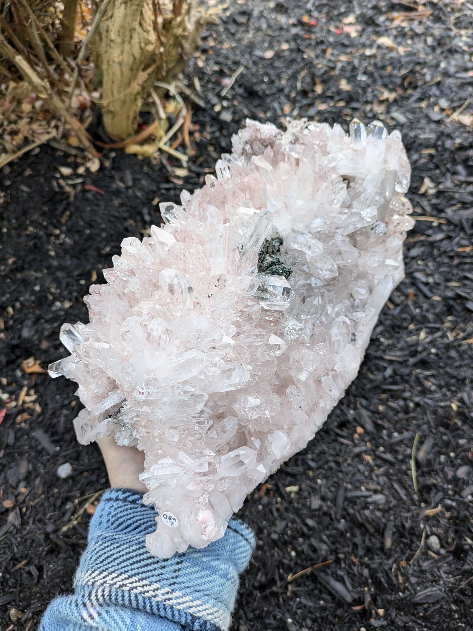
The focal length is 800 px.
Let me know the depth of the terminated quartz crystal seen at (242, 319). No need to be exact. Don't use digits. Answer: fifty-three centimetres
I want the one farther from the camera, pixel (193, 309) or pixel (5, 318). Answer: pixel (5, 318)
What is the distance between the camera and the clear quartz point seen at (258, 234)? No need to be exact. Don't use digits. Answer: fifty-three centimetres
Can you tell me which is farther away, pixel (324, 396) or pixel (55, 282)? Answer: pixel (55, 282)
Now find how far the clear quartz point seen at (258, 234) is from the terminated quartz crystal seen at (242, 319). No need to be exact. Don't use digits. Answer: six centimetres
